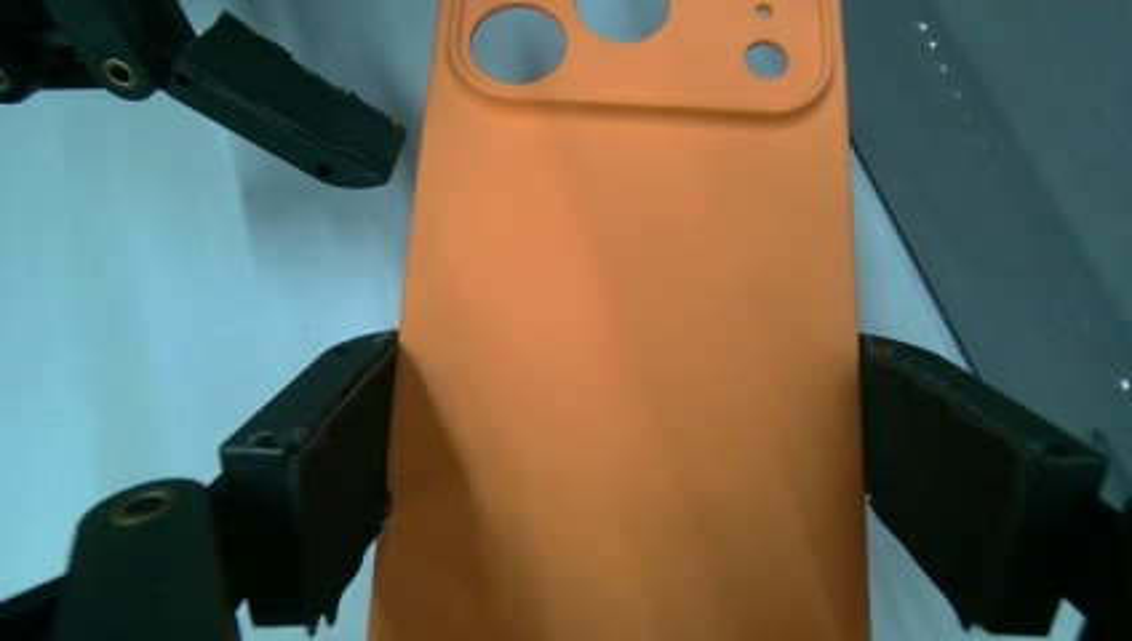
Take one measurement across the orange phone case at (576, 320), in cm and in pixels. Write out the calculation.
Real size: about 6.5 cm
Opposite edges: (404, 320), (855, 320)
Size in pixels = 855 - 404 = 451 px
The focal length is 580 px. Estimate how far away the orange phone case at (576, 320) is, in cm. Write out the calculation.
Distance from the camera = focal length * real size / size in pixels = 580 * 6.5 / 451 = 8.4 cm
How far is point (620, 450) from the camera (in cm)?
8.0
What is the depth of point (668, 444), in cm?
8.0
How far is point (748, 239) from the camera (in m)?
0.085
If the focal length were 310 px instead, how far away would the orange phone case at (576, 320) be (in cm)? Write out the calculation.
Distance from the camera = focal length * real size / size in pixels = 310 * 6.5 / 451 = 4.5 cm
